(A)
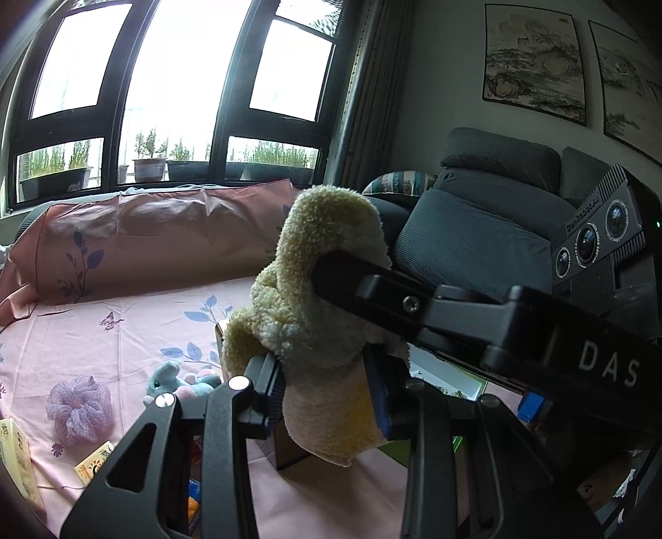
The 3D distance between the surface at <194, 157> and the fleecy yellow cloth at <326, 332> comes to 135.9cm.
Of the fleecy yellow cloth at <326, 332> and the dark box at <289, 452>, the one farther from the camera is the dark box.
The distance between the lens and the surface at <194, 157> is 108.1cm.
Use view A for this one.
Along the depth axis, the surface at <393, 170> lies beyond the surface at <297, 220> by 134.8cm.
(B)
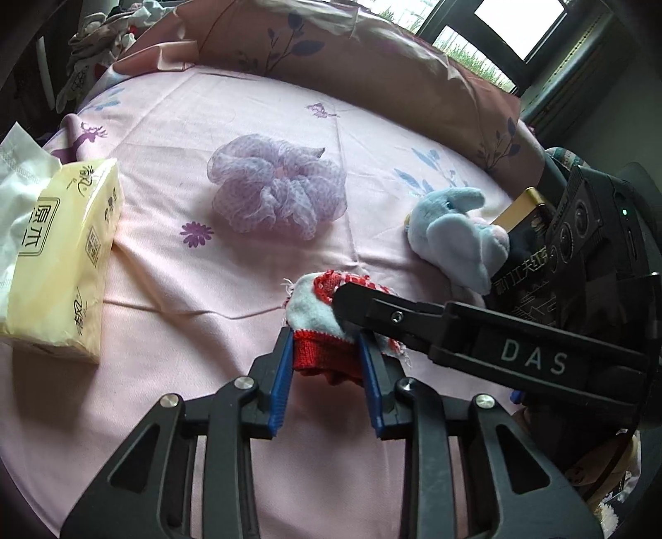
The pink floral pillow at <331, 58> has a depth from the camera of 36.2cm.
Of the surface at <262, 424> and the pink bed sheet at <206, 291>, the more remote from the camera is the pink bed sheet at <206, 291>.
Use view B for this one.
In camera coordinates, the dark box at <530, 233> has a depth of 20.0cm.
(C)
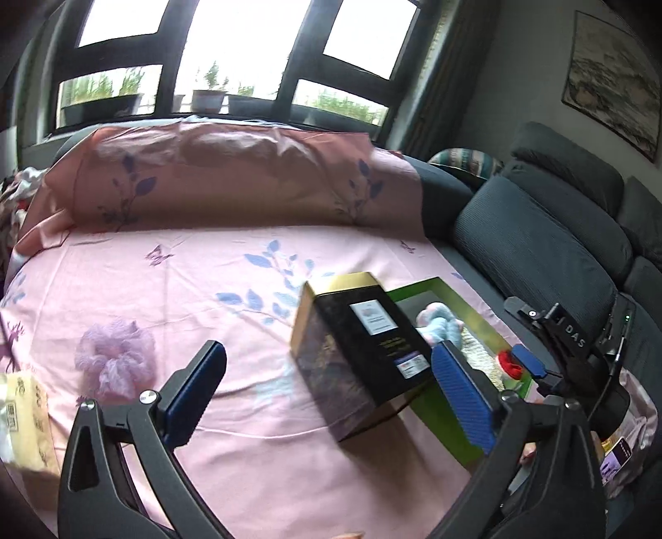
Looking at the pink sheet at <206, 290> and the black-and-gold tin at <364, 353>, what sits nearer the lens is the black-and-gold tin.
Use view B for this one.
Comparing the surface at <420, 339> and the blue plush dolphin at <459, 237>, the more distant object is the blue plush dolphin at <459, 237>.
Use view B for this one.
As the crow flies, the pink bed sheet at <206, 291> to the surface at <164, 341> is 4.2cm.
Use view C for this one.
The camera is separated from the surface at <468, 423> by 7.1cm.
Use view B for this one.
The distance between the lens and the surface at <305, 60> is 36.3cm.
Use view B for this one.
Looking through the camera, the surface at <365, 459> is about 12.4cm away.
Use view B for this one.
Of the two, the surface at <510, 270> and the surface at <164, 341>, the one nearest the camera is the surface at <164, 341>.
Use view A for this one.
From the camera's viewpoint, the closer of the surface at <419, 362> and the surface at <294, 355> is the surface at <294, 355>.
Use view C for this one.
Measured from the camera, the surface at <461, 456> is 22.7cm away.
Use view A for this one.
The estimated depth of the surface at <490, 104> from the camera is 90.2cm.
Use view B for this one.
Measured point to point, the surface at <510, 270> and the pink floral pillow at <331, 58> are 47.2cm apart.
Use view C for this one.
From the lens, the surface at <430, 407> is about 26.5cm away.
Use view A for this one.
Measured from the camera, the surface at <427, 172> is 126.4cm away.
